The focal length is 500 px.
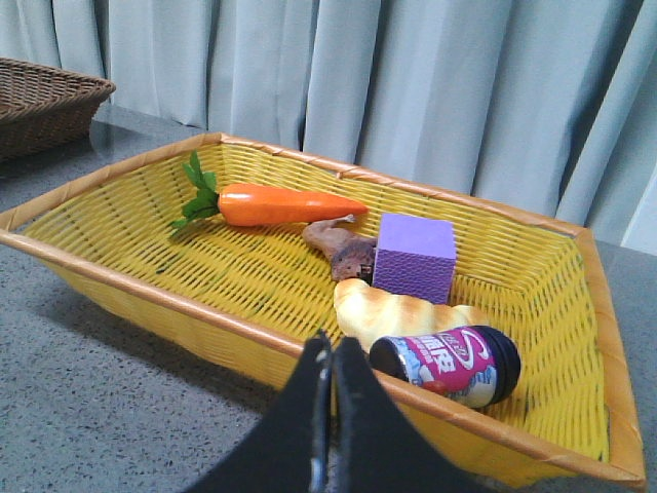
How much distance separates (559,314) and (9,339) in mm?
376

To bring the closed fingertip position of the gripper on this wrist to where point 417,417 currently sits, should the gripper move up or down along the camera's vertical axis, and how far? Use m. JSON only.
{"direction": "down", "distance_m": 0.054}

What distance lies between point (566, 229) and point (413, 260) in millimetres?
159

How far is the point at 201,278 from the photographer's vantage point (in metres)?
0.404

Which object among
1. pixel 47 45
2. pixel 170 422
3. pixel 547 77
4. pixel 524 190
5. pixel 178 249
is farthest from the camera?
pixel 47 45

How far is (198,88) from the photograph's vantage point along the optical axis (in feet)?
2.423

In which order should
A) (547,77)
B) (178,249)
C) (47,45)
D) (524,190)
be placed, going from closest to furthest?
(178,249) → (547,77) → (524,190) → (47,45)

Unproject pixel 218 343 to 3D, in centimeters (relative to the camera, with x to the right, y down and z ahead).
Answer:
(-6.5, 6.1, 28.6)

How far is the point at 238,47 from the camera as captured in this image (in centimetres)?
66.5

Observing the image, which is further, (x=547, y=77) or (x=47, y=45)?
(x=47, y=45)

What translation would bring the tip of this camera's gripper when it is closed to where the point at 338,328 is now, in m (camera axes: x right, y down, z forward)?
(0.004, 0.038, 0.261)

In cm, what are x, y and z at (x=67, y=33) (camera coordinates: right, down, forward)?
(-40.3, -30.7, 77.1)

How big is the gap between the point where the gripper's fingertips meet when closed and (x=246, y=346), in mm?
161

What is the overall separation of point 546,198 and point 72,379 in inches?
21.41

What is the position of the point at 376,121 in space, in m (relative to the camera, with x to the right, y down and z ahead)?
(0.059, -0.154, 0.680)

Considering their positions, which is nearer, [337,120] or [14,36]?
[337,120]

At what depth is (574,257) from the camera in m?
0.408

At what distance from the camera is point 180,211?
0.479m

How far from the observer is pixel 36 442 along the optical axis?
26.4cm

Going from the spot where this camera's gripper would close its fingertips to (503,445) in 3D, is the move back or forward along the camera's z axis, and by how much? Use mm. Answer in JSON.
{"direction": "forward", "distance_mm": 101}

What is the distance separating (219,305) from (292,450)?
0.316m

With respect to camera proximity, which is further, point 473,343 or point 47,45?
point 47,45

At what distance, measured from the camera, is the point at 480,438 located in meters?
0.222

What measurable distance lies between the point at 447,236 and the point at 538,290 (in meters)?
0.102

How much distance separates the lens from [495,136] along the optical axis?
633 mm

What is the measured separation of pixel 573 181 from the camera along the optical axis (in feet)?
1.975

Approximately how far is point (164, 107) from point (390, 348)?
62.2cm
